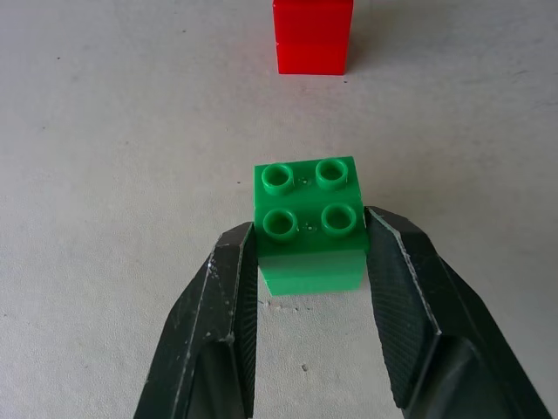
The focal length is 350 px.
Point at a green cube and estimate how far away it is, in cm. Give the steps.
Pixel: (309, 209)
Opposite edges: (304, 161), (317, 291)
Apparent size = sqrt((317 - 304)^2 + (291 - 161)^2) = 131 px
True size ≈ 4.2 cm
Distance from the camera = focal length * true size / apparent size = 350 * 4.2 / 131 = 11.2 cm
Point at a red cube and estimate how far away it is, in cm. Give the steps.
Pixel: (312, 28)
Opposite edges: (275, 37), (348, 37)
Apparent size = 348 - 275 = 73 px
True size ≈ 3.1 cm
Distance from the camera = focal length * true size / apparent size = 350 * 3.1 / 73 = 14.9 cm
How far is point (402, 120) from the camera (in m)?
0.15
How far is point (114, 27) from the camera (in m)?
0.18
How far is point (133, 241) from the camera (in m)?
0.14
